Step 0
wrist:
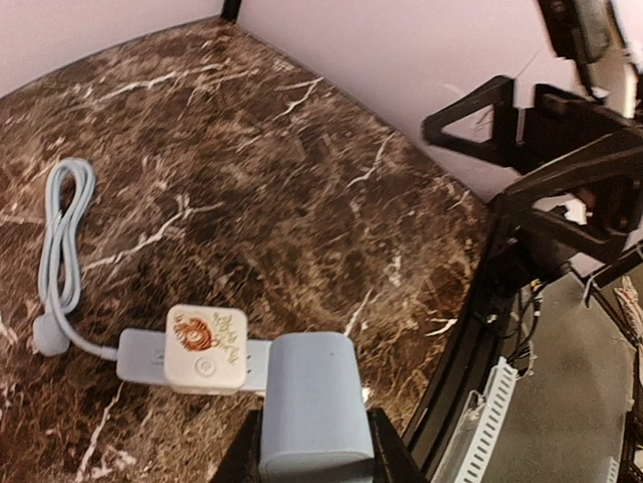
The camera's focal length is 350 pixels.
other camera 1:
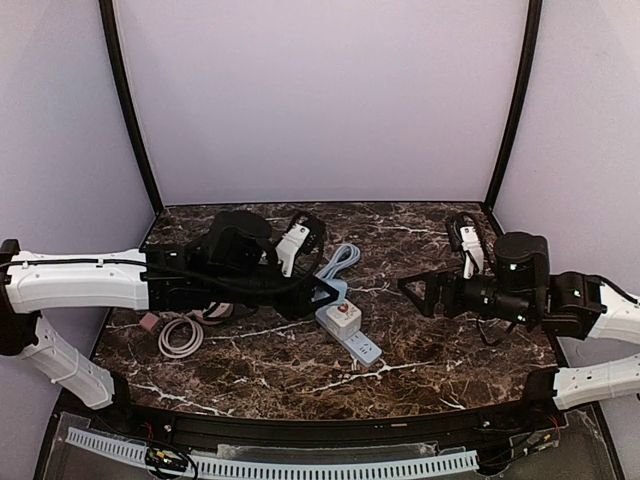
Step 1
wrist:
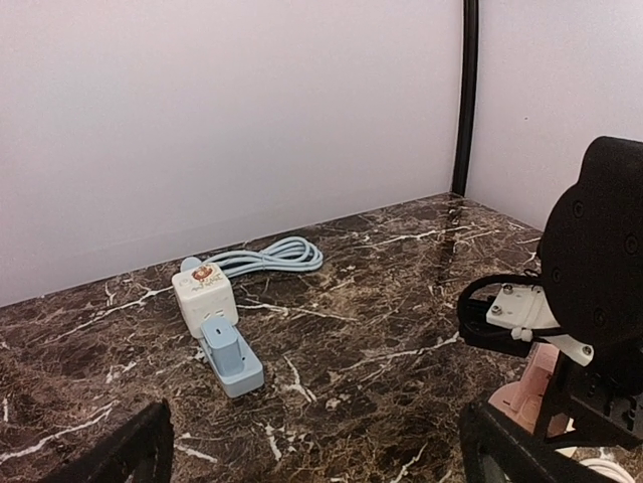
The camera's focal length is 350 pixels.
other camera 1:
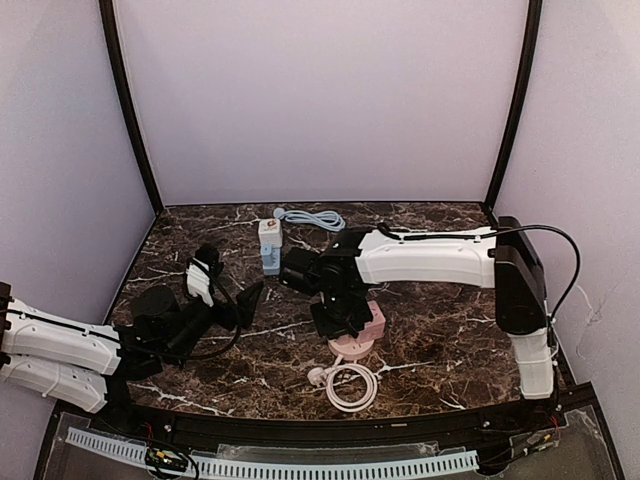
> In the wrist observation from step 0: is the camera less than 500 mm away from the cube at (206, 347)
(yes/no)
yes
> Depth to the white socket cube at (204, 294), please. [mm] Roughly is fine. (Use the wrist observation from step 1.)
334
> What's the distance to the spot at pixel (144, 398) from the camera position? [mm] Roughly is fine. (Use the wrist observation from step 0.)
252
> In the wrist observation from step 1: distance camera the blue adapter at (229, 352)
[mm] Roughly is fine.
295
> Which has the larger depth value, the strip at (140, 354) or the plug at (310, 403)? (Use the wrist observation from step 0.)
strip
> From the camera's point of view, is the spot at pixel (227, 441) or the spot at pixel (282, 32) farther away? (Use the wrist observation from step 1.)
spot at pixel (282, 32)
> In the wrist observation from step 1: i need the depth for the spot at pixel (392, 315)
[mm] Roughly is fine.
429
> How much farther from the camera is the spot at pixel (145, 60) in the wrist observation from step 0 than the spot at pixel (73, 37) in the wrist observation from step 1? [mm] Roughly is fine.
115
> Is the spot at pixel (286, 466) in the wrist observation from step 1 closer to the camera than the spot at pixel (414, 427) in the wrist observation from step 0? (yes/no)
yes
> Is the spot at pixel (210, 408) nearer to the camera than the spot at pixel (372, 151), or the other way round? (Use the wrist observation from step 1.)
spot at pixel (210, 408)
